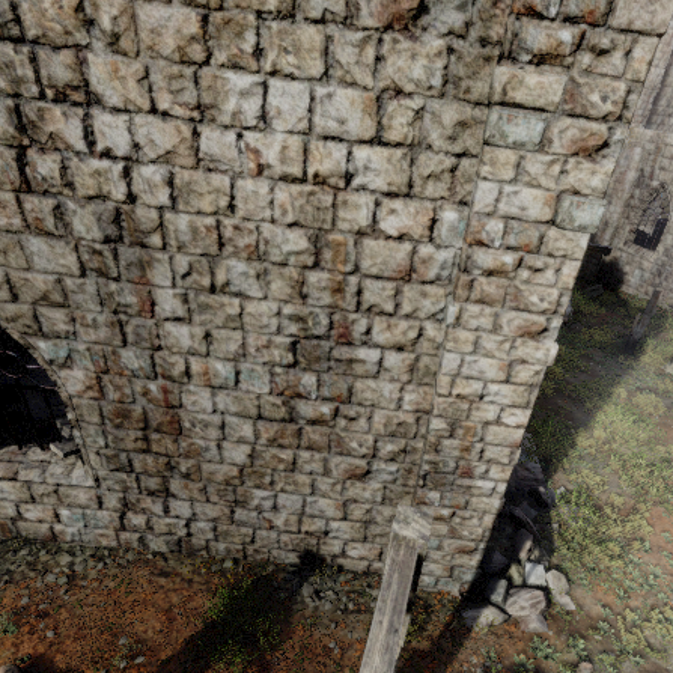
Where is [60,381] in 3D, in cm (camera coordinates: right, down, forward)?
(-390, 70, 734)

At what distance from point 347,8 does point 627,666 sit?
31.2ft

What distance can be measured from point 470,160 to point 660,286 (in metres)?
20.8

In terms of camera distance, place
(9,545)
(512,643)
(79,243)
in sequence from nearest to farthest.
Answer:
(79,243) → (512,643) → (9,545)

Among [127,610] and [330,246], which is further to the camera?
[127,610]

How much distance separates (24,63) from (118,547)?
24.4 ft

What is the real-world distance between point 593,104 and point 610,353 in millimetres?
14518

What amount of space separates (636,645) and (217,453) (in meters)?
7.43

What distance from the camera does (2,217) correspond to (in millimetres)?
6278

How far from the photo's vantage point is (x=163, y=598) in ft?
26.1

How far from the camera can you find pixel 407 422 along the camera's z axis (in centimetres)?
675

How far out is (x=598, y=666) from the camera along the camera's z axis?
6.68 meters

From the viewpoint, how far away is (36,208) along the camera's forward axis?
243 inches

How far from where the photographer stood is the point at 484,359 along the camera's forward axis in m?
5.82

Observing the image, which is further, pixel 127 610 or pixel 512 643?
pixel 127 610

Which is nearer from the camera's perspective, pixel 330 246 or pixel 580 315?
pixel 330 246

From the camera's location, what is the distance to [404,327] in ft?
20.1

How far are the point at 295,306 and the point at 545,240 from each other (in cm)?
303

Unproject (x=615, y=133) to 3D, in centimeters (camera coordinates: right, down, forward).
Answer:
(265, -191, 454)

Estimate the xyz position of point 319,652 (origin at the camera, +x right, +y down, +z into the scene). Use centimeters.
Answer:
(-26, 491, 704)

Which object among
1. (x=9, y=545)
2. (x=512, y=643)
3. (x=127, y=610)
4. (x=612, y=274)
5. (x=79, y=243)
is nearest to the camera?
(x=79, y=243)

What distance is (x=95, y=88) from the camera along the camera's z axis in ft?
17.9

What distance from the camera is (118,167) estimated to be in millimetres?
5803
